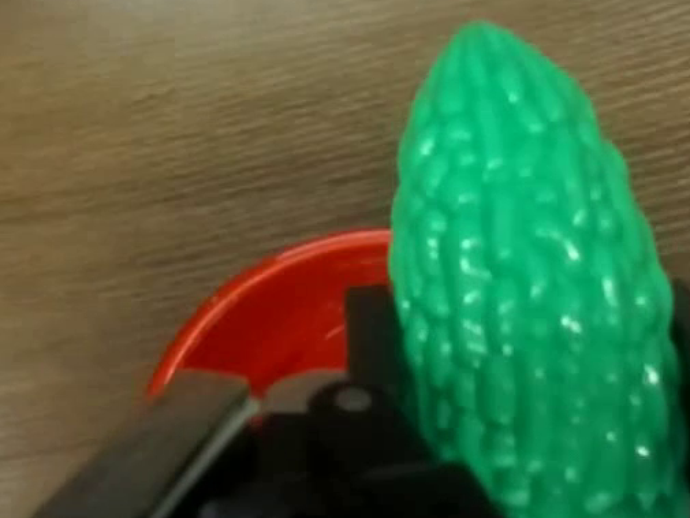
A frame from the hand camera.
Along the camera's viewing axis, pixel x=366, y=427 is 12.1 centimeters out.
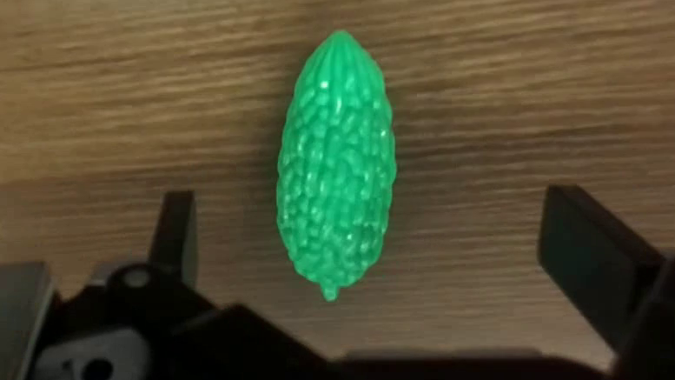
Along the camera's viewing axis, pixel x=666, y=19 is 24.9 centimeters out.
